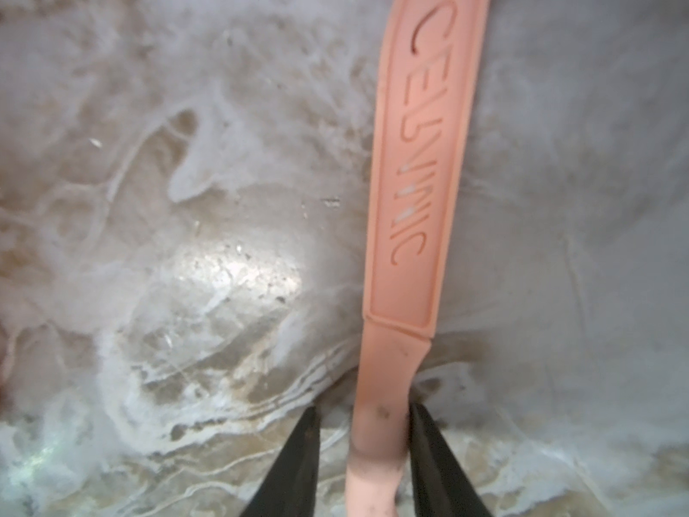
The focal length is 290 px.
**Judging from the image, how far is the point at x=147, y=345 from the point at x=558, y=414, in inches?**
5.1 in

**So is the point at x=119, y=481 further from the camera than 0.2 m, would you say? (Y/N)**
N

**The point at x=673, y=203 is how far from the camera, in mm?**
62 mm

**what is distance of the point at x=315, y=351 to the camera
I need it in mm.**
89 mm

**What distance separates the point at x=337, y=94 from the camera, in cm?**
6.4 cm

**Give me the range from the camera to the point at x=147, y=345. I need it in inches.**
3.7 in

